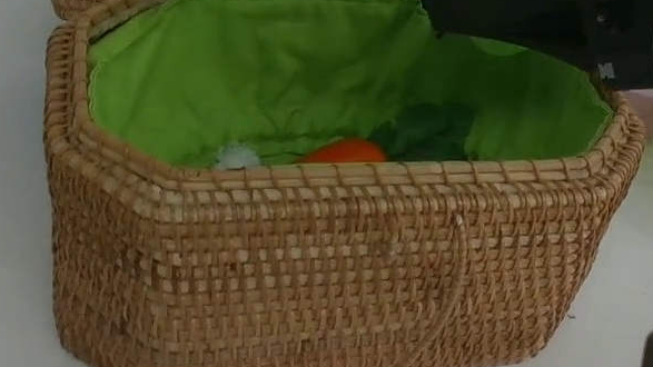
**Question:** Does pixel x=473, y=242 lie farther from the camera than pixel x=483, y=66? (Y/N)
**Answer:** N

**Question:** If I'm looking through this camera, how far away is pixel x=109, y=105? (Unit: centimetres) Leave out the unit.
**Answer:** 44.8

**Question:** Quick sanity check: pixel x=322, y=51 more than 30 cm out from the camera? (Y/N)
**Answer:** Y

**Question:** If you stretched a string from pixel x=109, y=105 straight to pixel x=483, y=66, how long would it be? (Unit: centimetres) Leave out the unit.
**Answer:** 19.3

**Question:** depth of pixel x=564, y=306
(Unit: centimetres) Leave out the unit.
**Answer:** 47.0

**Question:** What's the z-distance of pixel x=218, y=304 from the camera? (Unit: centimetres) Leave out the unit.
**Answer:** 41.3

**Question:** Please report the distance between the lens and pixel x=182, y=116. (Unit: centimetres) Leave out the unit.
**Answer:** 49.1

